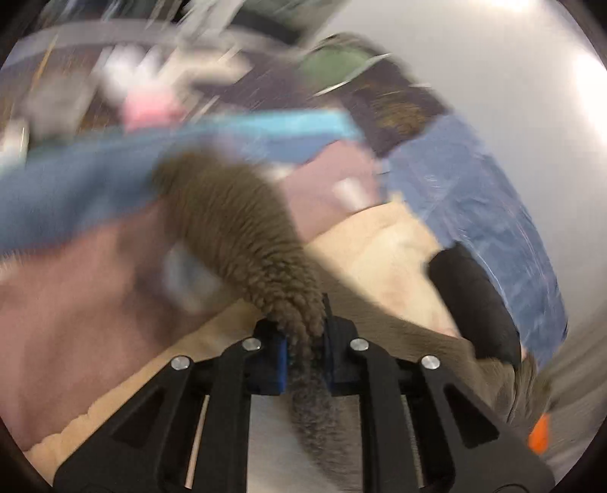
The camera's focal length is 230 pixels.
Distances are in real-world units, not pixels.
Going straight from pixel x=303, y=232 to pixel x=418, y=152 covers 29.1 in.
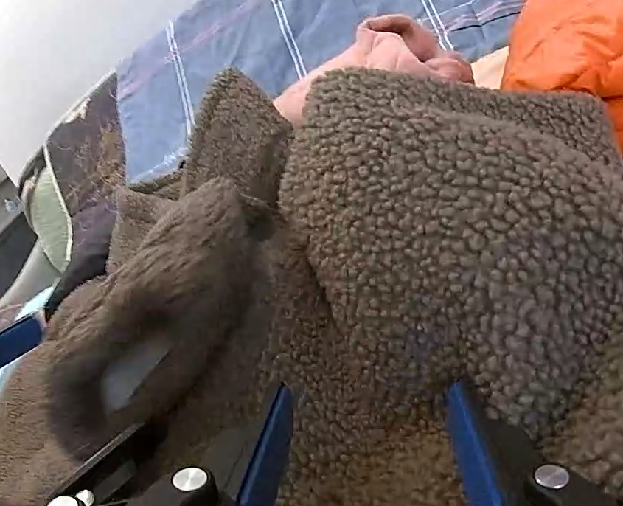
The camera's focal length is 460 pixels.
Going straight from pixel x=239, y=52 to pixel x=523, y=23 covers 31.3 in.
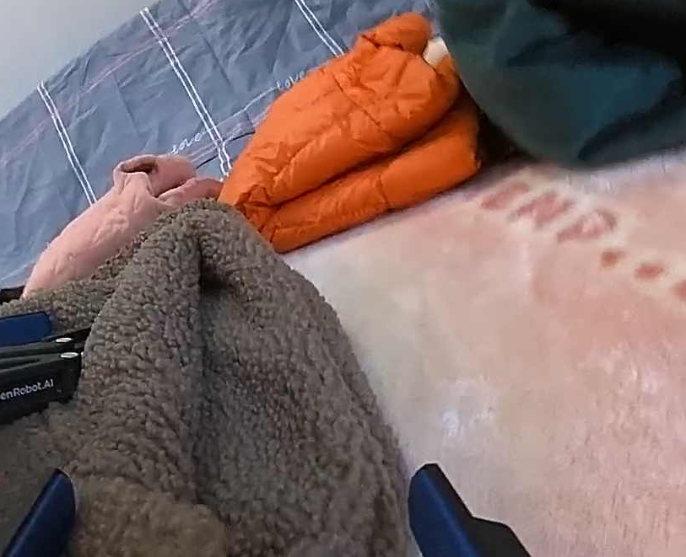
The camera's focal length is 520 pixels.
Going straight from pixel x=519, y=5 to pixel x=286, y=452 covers 9.3 in.
